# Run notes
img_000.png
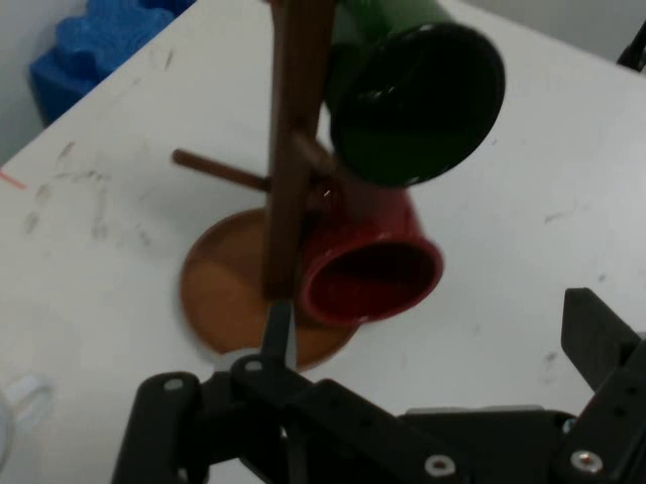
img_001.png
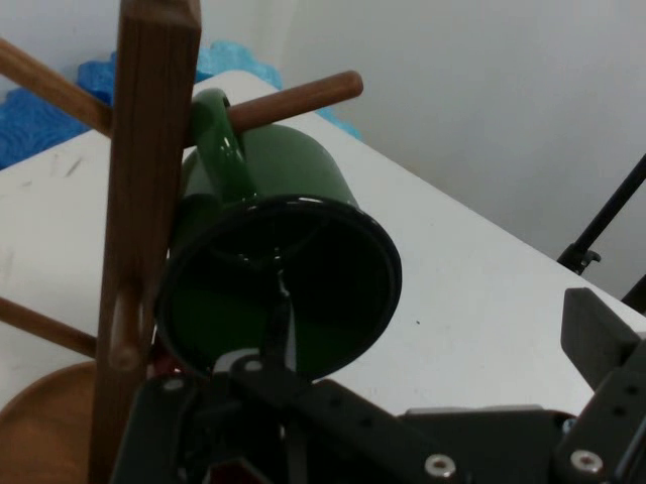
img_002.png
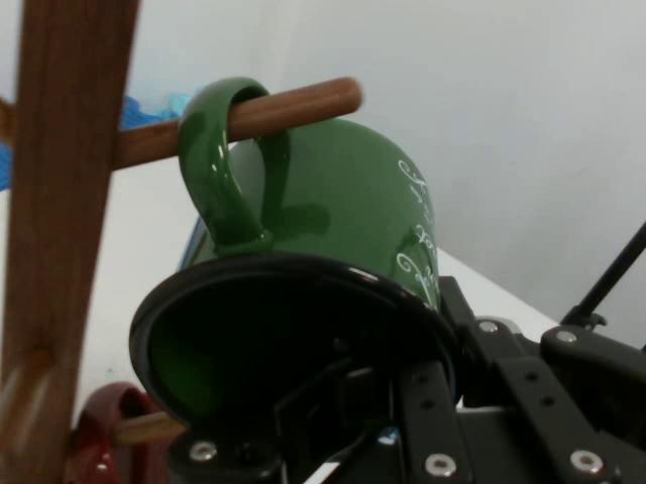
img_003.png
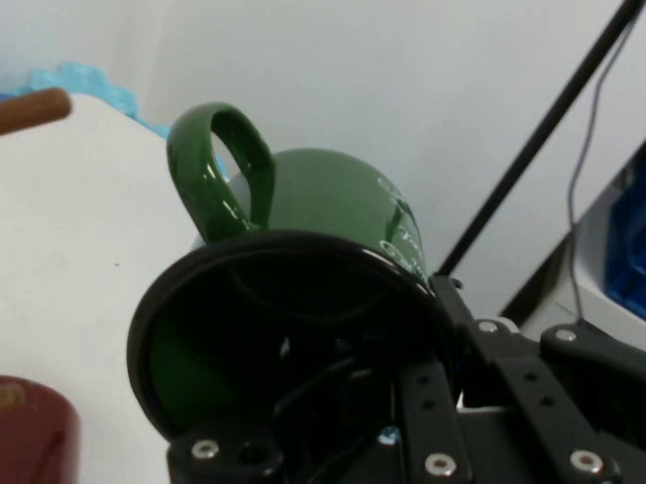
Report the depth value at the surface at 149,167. It's roughly 0.636 m from the lens.
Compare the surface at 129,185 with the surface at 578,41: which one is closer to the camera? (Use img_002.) I'd say the surface at 129,185.
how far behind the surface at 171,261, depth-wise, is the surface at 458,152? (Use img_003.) That's about 0.464 m.
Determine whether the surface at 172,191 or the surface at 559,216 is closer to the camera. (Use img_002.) The surface at 172,191 is closer.
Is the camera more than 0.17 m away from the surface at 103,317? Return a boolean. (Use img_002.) True
